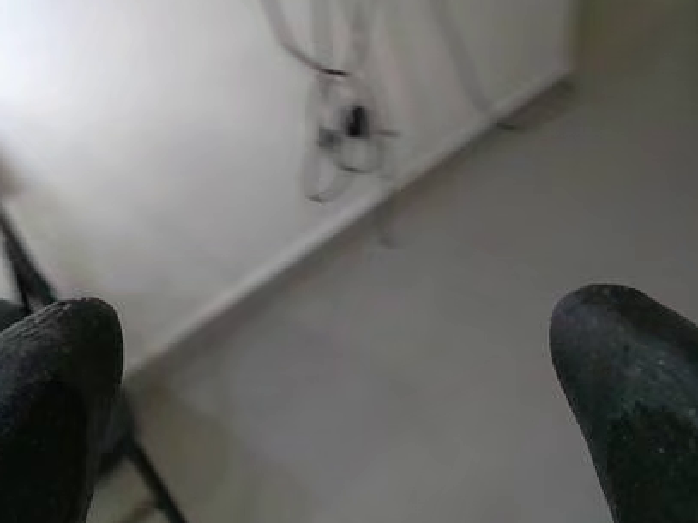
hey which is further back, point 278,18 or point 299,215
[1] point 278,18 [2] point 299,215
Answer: [2] point 299,215
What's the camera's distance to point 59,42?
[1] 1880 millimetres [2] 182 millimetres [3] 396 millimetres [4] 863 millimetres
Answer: [4] 863 millimetres
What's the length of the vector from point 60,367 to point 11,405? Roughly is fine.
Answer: 9 millimetres
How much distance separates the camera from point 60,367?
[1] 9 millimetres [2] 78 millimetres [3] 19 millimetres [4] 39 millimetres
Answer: [2] 78 millimetres
